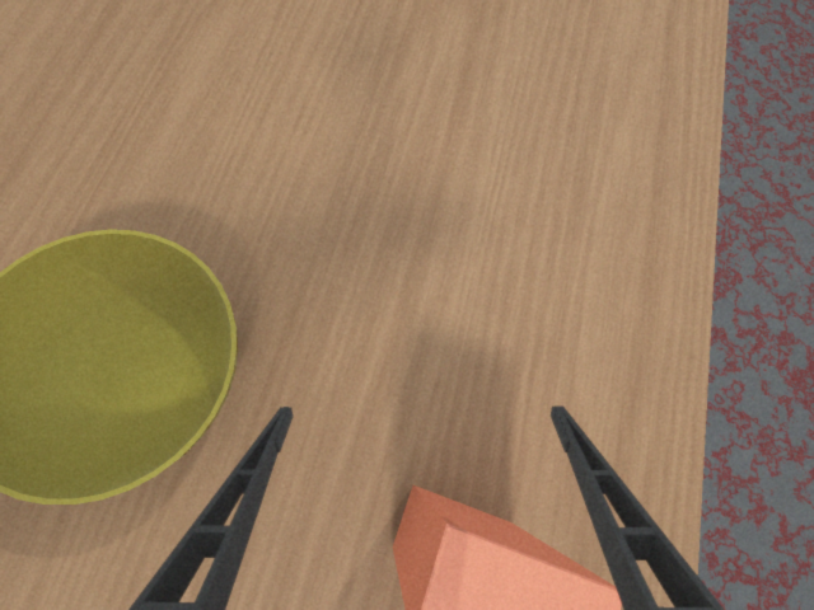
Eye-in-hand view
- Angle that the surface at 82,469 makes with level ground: 57 degrees
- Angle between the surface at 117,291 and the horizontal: 45 degrees
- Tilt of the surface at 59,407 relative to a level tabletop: 38 degrees
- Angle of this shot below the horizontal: 72 degrees
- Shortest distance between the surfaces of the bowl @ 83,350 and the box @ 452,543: 12.9cm
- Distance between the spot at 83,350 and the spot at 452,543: 28.9cm
